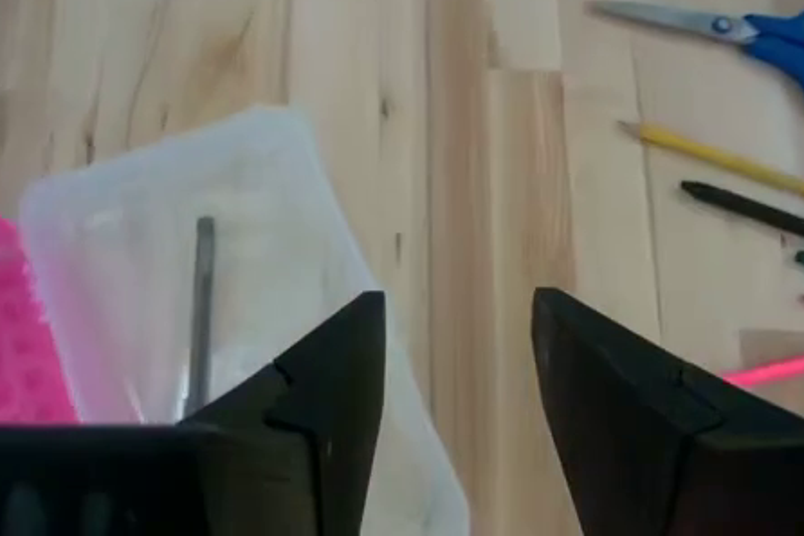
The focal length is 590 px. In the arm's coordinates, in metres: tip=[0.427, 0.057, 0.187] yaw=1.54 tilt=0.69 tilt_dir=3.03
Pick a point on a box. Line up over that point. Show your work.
Box: at (219, 311)
Spot straight below the gripper: (404, 383)
Offset right in the picture: about -0.091 m
Offset up in the picture: about 0.032 m
Picture right, in the arm's axes = (cos(yaw), sin(yaw)) = (cos(1.54), sin(1.54)) = (0.031, 1.000)
Picture up, in the arm's axes = (-sin(yaw), cos(yaw)) = (-1.000, 0.031)
Move = offset right * picture right + offset up * picture up = -0.091 * (0.031, 1.000) + 0.032 * (-1.000, 0.031) = (-0.035, -0.090) m
Goal = tip + move = (0.427, 0.057) + (-0.035, -0.090) = (0.392, -0.033) m
Distance to move = sqrt((-0.035)^2 + (-0.090)^2) = 0.097 m
Lined up already (within 0.02 m)? 0.097 >= 0.02, so no
